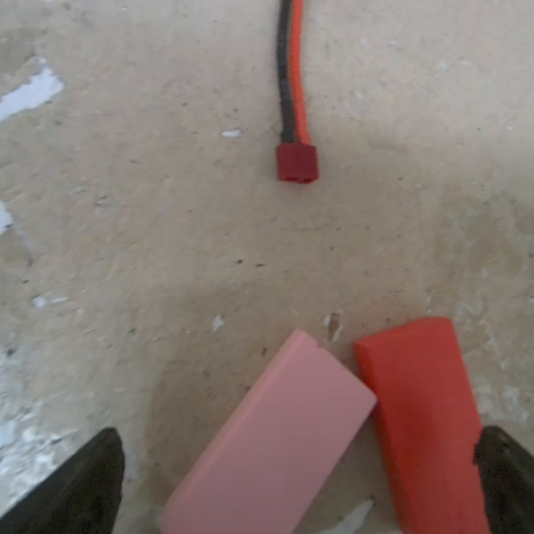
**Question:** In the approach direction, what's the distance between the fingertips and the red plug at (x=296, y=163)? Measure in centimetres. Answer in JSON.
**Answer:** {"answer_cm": 5.6}

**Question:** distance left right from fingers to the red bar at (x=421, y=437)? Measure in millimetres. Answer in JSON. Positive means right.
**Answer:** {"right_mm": 37}

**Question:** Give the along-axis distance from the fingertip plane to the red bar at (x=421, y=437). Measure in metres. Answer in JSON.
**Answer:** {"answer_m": 0.011}

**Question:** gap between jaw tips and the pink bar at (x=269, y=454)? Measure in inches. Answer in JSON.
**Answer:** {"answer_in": 0.4}

